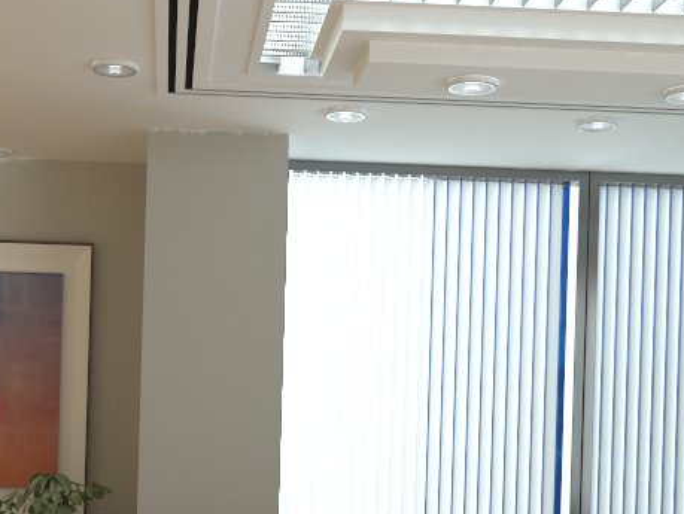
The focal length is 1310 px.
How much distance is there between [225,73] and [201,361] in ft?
5.70

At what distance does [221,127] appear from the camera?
743 cm

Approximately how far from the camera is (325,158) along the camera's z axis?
26.9 feet

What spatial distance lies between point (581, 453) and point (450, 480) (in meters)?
0.82

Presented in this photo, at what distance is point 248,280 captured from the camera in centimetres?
743

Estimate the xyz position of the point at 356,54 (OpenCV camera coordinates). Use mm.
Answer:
(55, -839, 5720)

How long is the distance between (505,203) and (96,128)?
263 centimetres

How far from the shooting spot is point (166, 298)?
7.35 meters

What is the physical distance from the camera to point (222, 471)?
7.26 meters

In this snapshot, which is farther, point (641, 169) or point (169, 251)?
point (641, 169)

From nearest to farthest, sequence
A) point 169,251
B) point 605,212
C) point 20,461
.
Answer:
point 169,251
point 20,461
point 605,212

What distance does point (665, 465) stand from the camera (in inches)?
330

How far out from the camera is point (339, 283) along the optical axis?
27.2ft

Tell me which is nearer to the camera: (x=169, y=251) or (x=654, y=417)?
(x=169, y=251)

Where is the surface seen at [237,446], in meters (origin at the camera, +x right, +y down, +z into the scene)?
(-0.58, 1.06, 7.29)

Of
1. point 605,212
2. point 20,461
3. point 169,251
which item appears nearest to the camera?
point 169,251

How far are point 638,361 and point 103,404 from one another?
3.38 metres

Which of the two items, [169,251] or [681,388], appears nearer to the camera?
[169,251]

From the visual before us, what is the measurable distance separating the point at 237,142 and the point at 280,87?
1003 mm

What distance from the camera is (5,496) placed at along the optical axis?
7286 millimetres

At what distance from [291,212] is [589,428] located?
2287 millimetres

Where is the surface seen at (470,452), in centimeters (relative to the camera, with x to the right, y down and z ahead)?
(80, 122, 822)

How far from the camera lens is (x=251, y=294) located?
24.3ft
